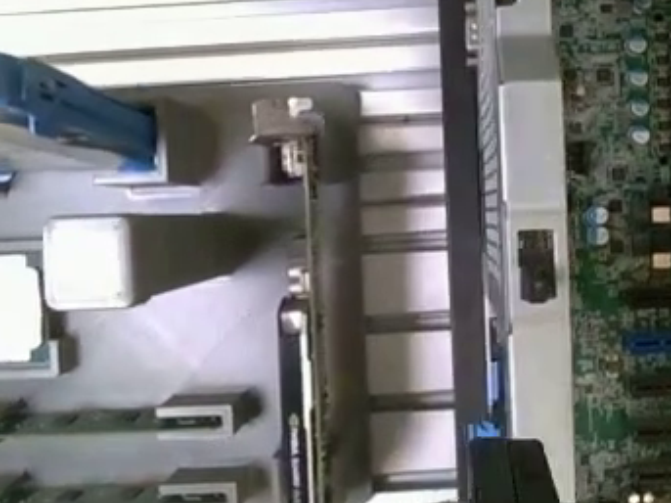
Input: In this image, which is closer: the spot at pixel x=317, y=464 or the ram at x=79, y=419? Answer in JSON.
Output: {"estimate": "spot at pixel x=317, y=464"}
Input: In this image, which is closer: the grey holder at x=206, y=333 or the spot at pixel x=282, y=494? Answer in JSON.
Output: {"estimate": "spot at pixel x=282, y=494"}
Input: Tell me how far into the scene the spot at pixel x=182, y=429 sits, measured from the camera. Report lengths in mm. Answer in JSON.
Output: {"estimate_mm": 368}
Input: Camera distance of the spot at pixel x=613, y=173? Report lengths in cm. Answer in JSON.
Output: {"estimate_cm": 34.1}
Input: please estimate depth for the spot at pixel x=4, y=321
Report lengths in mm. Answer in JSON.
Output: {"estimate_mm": 387}
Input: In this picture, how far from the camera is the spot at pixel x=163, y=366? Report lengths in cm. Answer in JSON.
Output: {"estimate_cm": 39.1}
